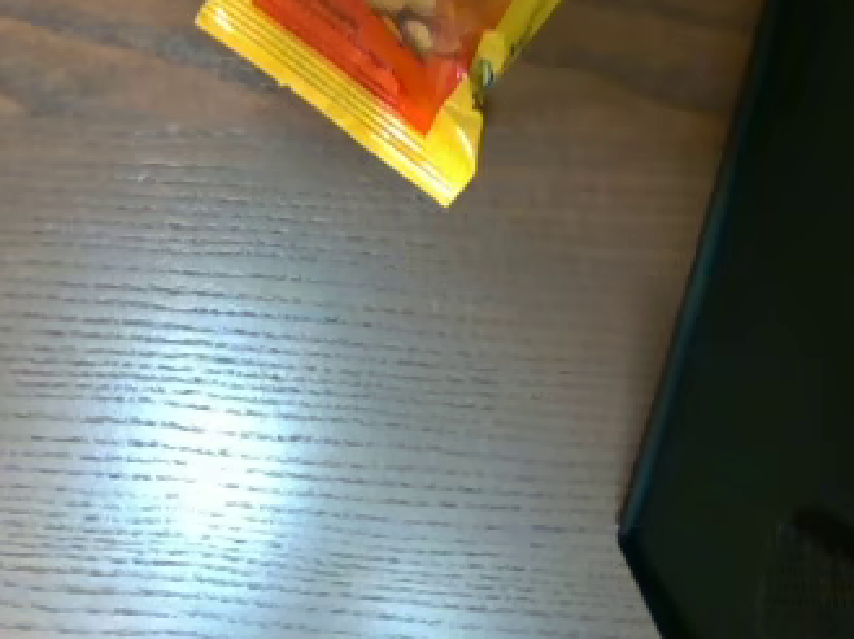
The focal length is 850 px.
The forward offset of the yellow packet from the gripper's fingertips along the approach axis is 9.1 centimetres.
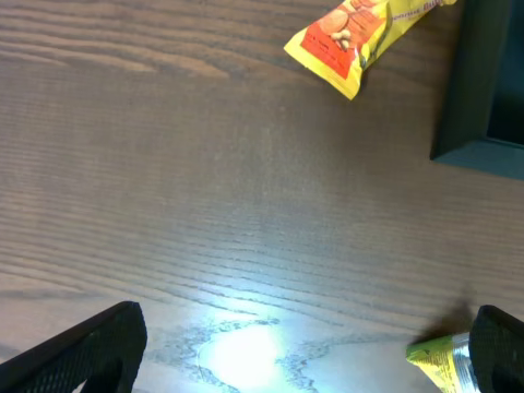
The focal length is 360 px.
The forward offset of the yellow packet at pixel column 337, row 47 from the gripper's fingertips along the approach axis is 19.9 centimetres.
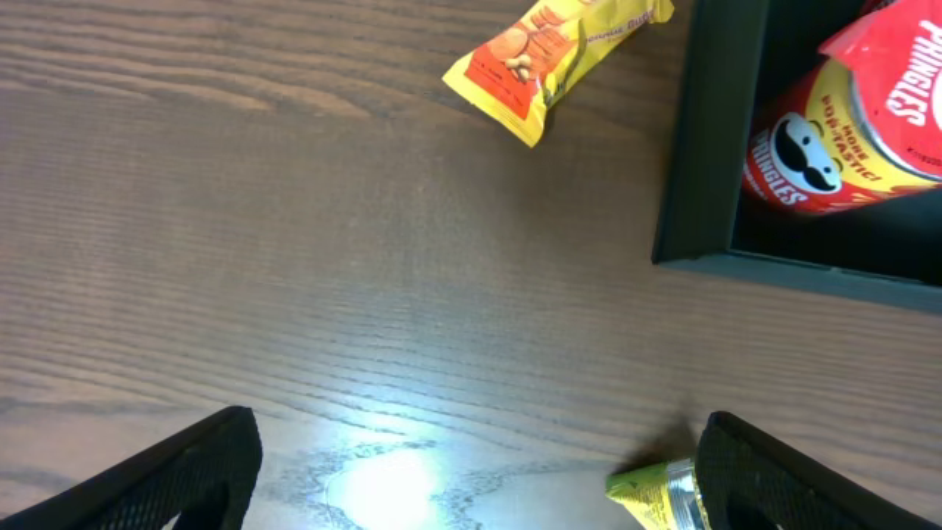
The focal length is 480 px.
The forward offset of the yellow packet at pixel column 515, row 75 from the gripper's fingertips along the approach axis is 19.8 centimetres.
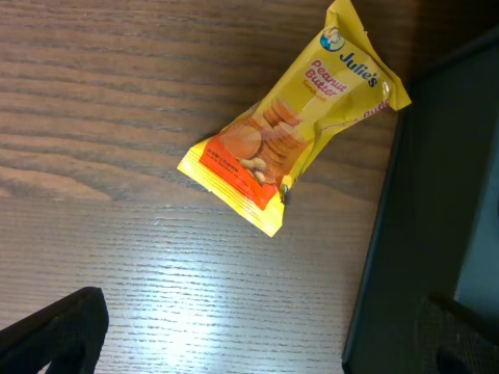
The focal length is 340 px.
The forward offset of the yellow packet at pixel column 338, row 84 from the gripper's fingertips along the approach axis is 10.0 centimetres.
